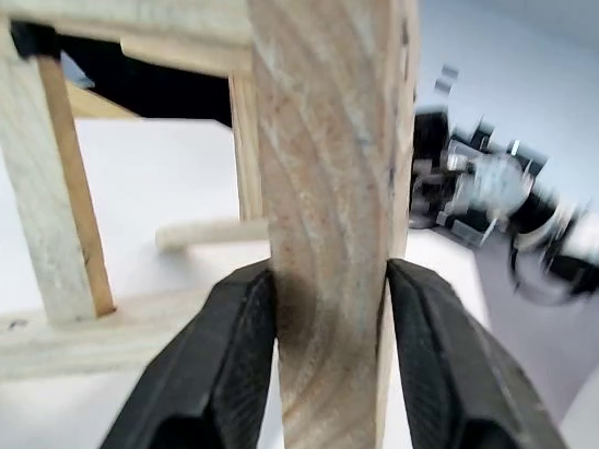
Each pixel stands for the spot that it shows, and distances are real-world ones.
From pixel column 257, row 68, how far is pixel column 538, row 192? 0.390 metres
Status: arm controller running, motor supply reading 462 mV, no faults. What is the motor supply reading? 462 mV
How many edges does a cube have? A cube has twelve edges.
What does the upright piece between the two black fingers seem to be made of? It seems to be made of pale wood with a visible grain.
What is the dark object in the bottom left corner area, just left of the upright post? A black gripper finger
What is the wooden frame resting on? A white surface
